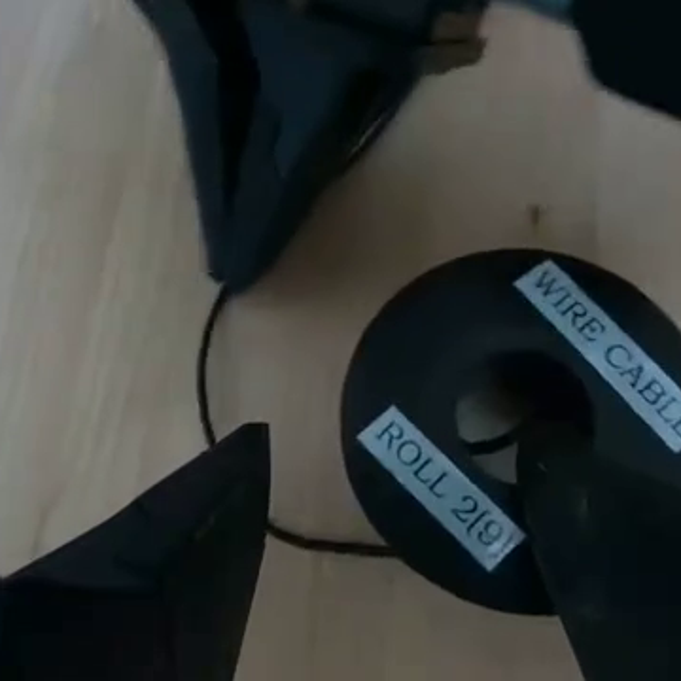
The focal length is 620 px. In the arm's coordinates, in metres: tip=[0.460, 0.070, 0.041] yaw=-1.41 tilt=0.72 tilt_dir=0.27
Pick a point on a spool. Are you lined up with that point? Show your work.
Spool: at (411, 360)
Spot straight below the gripper: (395, 452)
Error right in the image ≈ 0.004 m
Error up in the image ≈ 0.017 m
Image right, in the arm's axes = (cos(yaw), sin(yaw)) = (cos(-1.41), sin(-1.41)) = (0.160, -0.987)
Image up, in the arm's axes = (-sin(yaw), cos(yaw)) = (0.987, 0.160)
Move = error right * image right + error up * image up = 0.004 * (0.160, -0.987) + 0.017 * (0.987, 0.160) = (0.017, -0.001) m
Goal = tip + move = (0.460, 0.070) + (0.017, -0.001) = (0.477, 0.069) m
Distance to move = sqrt(0.017^2 + (-0.001)^2) = 0.017 m
Lined up (within 0.02 m)? 0.017 < 0.02, so yes
